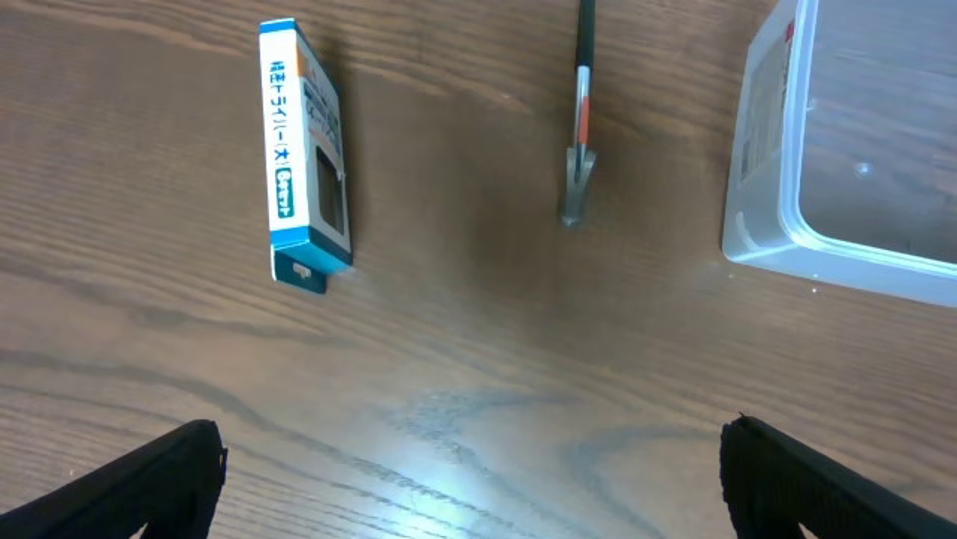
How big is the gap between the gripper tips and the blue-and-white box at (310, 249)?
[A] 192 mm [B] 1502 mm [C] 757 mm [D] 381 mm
A
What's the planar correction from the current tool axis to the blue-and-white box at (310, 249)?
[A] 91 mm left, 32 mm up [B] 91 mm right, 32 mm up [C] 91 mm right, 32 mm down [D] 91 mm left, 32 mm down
D
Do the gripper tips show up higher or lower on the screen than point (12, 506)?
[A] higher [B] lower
A
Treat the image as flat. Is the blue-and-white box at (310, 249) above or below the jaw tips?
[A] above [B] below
A
